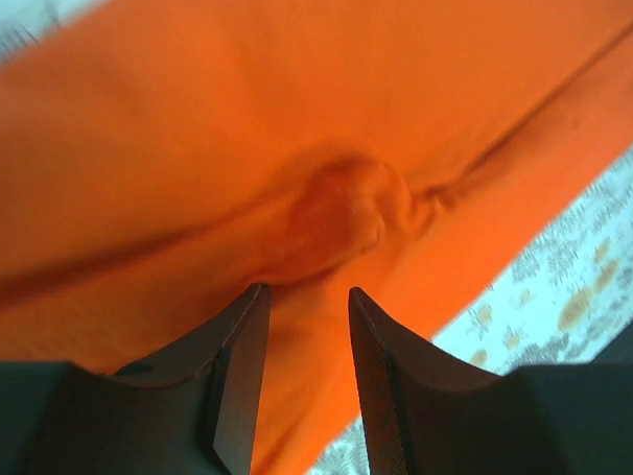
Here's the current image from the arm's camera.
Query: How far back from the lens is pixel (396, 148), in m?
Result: I'd say 0.170 m.
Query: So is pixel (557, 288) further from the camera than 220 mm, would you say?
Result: yes
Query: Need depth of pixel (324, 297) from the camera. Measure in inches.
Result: Roughly 6.6 in from the viewpoint.
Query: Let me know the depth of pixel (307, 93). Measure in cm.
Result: 14.2 cm or so.
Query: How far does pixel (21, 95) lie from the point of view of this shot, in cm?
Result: Its depth is about 10.1 cm.
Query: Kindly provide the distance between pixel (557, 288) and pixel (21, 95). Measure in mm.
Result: Roughly 340 mm.
